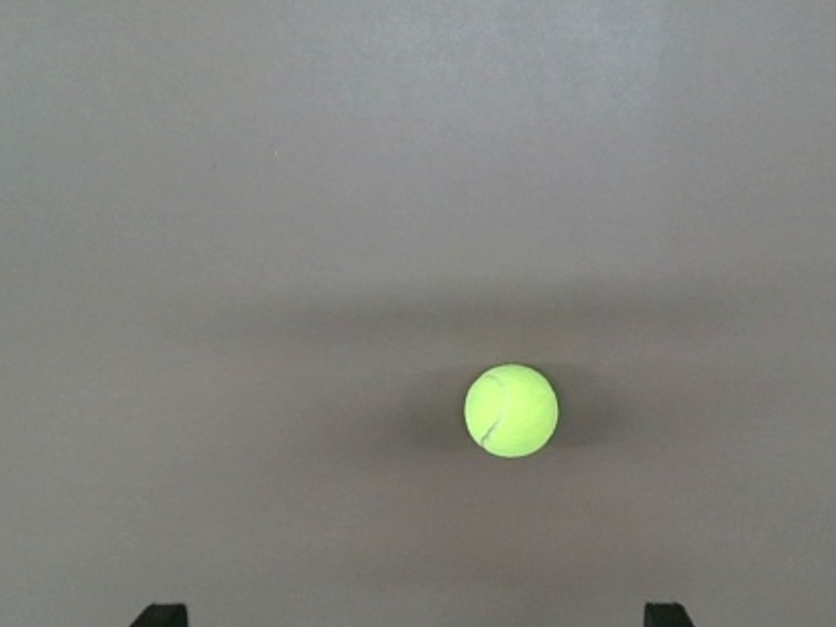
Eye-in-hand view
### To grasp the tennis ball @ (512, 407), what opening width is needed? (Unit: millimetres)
63 millimetres.

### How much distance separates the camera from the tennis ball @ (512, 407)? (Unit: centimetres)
51.0 centimetres.

